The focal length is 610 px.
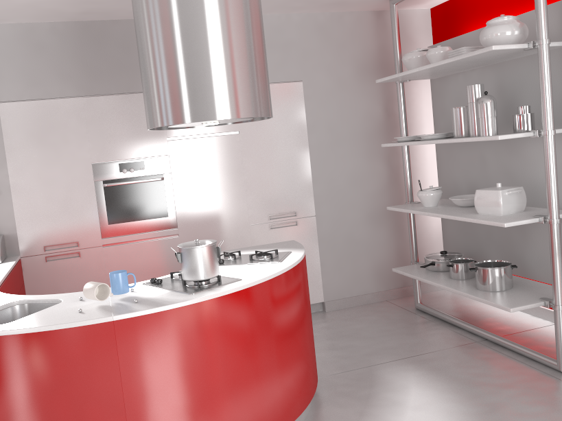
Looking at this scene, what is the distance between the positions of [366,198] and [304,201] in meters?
0.59

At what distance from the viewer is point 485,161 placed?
456 cm

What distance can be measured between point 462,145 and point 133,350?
3.25 m

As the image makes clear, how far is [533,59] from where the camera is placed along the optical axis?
155 inches

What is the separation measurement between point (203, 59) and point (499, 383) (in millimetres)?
2478

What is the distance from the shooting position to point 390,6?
492 cm

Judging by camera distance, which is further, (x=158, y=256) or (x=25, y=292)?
(x=158, y=256)

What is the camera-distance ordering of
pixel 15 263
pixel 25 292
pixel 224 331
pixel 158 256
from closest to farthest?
pixel 224 331, pixel 15 263, pixel 25 292, pixel 158 256

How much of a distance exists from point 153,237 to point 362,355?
190 centimetres

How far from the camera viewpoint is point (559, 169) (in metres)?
3.85

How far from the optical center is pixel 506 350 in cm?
406

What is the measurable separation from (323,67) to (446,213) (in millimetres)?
1815

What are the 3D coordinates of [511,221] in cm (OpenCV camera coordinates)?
(136, 6, 358)

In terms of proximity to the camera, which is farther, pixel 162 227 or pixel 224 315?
pixel 162 227

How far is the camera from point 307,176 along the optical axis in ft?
17.3

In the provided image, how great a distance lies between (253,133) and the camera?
510cm

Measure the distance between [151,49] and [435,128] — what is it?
299 cm

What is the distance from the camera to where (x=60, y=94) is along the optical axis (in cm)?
462

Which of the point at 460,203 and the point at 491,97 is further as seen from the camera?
the point at 460,203

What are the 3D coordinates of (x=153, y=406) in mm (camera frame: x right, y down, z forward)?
(-540, 829, 2590)

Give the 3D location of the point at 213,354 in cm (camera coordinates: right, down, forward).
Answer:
(-30, 64, 272)

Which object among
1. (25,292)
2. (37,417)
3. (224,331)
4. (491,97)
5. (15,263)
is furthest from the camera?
(25,292)

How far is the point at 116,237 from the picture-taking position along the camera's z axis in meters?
4.82
